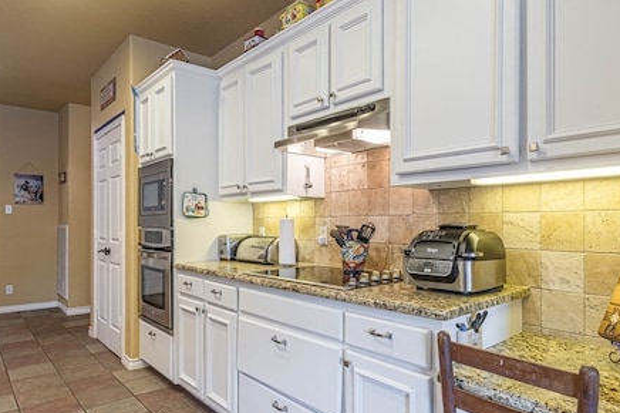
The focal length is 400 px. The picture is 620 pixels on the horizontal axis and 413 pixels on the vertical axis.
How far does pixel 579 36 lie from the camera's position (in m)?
1.19

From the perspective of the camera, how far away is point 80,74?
4.44 meters

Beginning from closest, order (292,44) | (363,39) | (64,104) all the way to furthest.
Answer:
(363,39) < (292,44) < (64,104)

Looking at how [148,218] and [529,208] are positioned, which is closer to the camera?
[529,208]

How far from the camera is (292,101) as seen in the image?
2.29 metres

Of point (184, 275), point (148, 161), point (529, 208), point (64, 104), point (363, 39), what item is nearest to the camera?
point (529, 208)

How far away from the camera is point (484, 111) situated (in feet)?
4.65

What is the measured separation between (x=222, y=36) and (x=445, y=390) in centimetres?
322

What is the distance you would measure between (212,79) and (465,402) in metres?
2.71

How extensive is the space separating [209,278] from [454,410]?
5.63ft

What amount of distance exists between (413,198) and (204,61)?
264 centimetres

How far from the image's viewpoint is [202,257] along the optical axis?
117 inches

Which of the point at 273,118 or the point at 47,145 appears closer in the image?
the point at 273,118

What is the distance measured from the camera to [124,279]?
3382 mm

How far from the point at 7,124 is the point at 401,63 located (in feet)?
19.5

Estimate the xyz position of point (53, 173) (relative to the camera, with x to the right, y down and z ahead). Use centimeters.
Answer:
(-363, -46, 590)

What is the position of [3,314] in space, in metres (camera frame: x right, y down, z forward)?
(-4.02, 1.42, 5.42)

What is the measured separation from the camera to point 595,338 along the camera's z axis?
54.7 inches

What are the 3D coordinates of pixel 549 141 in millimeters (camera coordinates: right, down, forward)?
(761, -203, 1253)

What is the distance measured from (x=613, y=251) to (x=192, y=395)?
2513 millimetres

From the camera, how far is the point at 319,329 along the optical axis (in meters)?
1.68

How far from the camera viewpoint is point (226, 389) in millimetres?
2244

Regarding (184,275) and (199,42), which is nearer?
(184,275)
